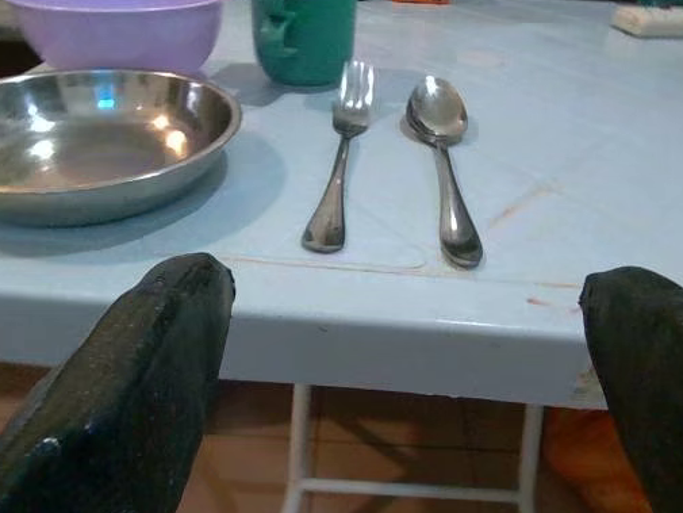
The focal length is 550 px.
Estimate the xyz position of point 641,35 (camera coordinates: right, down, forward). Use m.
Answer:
(0.350, -0.257, 0.626)

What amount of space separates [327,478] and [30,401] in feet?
3.069

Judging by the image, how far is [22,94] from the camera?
311mm

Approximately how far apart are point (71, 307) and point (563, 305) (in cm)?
18.8

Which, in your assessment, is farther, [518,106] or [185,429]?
[518,106]

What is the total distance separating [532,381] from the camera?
0.684ft

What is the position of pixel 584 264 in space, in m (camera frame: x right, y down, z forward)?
(0.106, 0.003, 0.236)

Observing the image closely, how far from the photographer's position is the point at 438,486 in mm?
883

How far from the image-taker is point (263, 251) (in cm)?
23.6

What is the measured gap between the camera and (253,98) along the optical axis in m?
0.386

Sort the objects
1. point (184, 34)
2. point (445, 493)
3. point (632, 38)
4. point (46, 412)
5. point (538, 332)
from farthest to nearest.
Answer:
point (445, 493) > point (632, 38) > point (184, 34) > point (538, 332) > point (46, 412)

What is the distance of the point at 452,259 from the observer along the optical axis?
0.770 feet

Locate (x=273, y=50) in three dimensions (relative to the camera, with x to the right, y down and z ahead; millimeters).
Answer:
(-47, -143, 380)

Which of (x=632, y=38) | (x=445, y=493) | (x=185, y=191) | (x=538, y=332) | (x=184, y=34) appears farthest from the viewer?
(x=445, y=493)

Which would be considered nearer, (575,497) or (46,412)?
(46,412)

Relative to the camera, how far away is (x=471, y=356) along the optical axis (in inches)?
8.10

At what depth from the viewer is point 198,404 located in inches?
3.26

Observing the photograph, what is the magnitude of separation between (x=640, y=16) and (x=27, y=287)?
711mm

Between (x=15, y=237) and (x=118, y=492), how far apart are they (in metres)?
0.211

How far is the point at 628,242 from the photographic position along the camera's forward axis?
25.2 cm

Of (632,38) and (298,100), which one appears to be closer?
(298,100)

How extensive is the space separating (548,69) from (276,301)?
0.398 metres

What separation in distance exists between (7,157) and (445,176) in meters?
0.232
